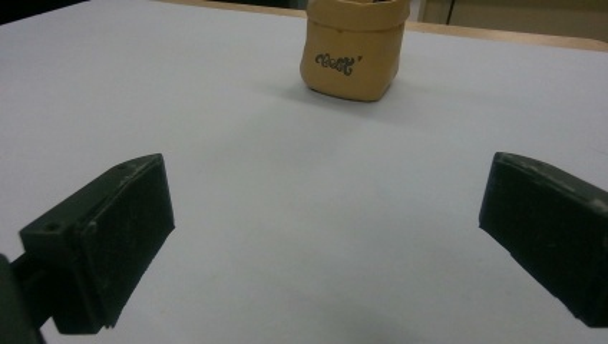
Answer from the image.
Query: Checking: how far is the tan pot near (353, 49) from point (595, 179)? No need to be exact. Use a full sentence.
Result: Taking depth into account, the tan pot near (353, 49) and point (595, 179) are 169 millimetres apart.
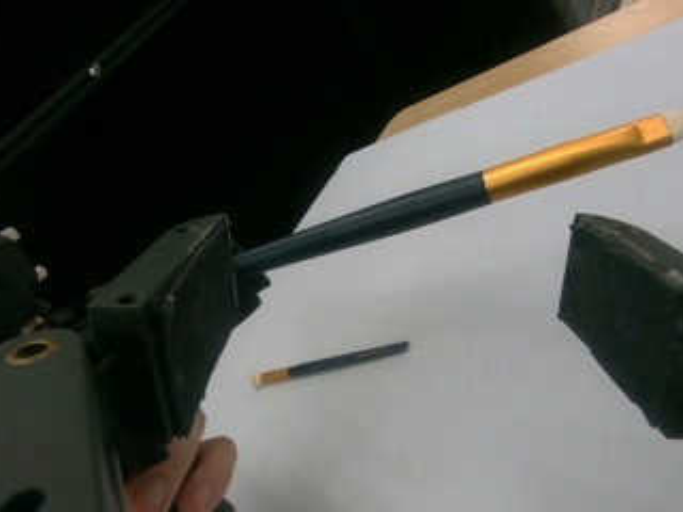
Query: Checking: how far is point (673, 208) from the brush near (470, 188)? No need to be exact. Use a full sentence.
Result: Taking depth into account, point (673, 208) and the brush near (470, 188) are 160 millimetres apart.
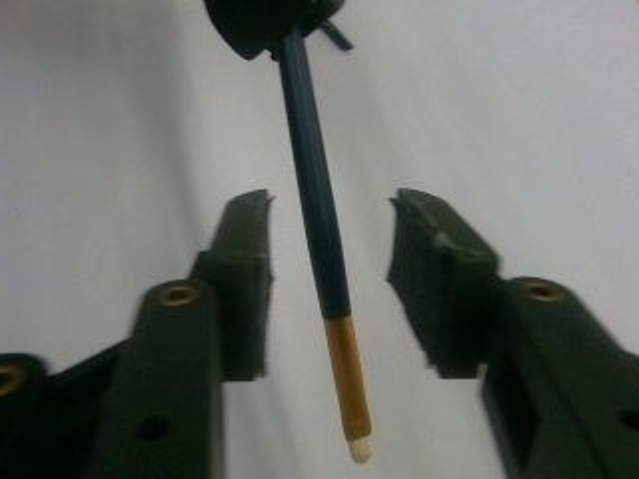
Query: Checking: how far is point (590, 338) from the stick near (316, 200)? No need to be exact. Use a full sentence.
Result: Taking depth into account, point (590, 338) and the stick near (316, 200) are 51 millimetres apart.
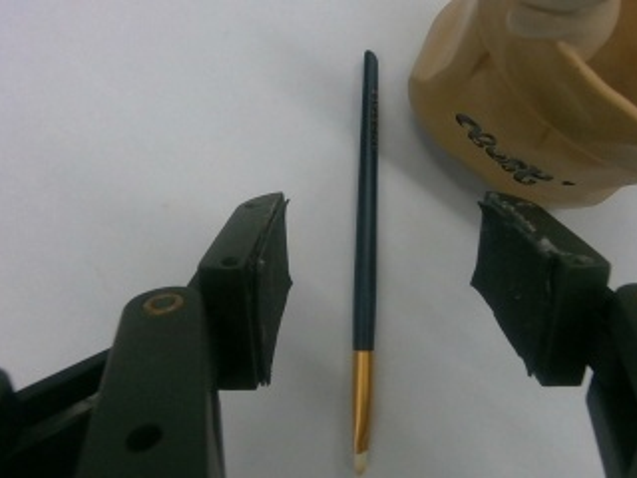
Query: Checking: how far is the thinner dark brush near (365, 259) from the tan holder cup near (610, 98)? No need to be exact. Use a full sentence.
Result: Taking depth into account, the thinner dark brush near (365, 259) and the tan holder cup near (610, 98) are 90 millimetres apart.
